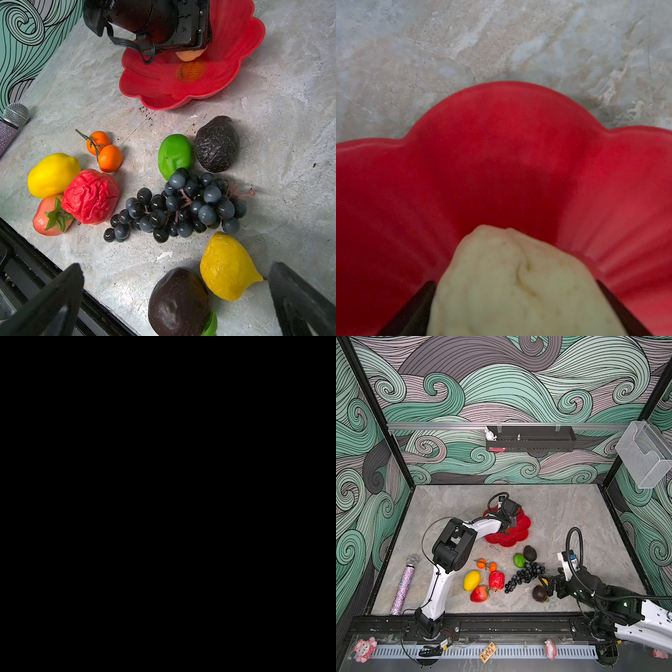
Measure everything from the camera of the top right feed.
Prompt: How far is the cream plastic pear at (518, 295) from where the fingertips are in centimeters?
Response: 2.8 centimetres

